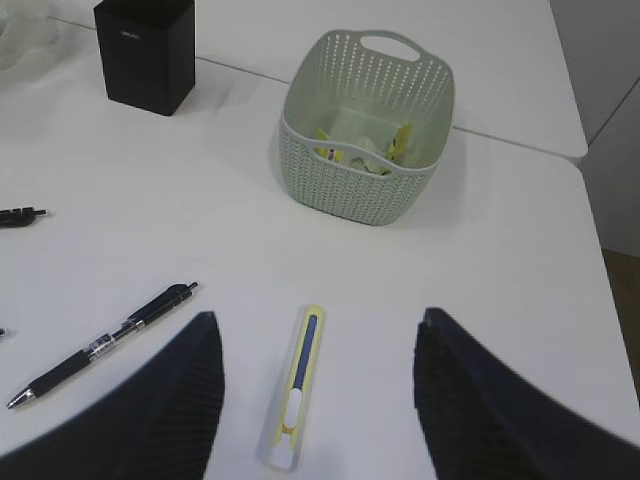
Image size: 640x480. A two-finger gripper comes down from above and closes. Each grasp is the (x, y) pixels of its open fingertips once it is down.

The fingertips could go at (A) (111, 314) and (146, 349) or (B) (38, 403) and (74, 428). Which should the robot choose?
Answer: A

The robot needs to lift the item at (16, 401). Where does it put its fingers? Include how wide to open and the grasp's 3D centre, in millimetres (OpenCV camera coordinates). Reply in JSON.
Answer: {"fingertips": [[101, 326], [127, 356]], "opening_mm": 32, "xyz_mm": [-151, 88, 362]}

